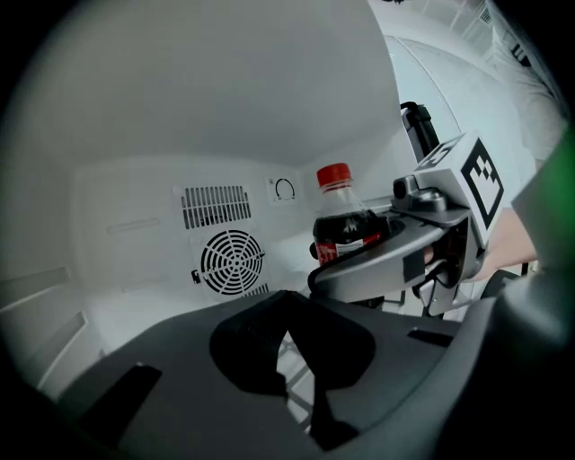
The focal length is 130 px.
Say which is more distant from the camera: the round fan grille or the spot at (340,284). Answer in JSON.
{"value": "round fan grille"}

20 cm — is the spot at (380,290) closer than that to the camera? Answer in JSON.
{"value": true}

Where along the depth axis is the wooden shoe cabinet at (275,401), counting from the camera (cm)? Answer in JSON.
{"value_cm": null}

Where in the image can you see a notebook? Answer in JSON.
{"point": null}

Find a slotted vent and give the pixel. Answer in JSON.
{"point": [214, 206]}

